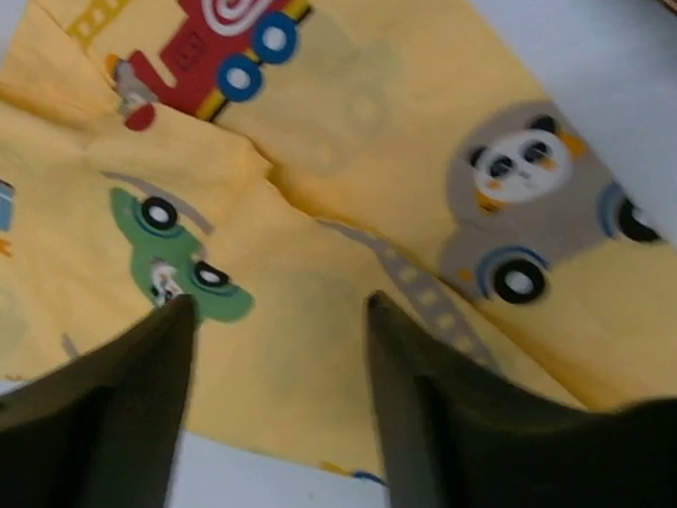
The camera is separated from the spot at <211, 130> by 0.213m.
The range from the camera to the spot at <95, 321> is 0.293m.
In the real scene, the spot at <211, 130> and the spot at <95, 321> are separated by 0.143m, point to point.
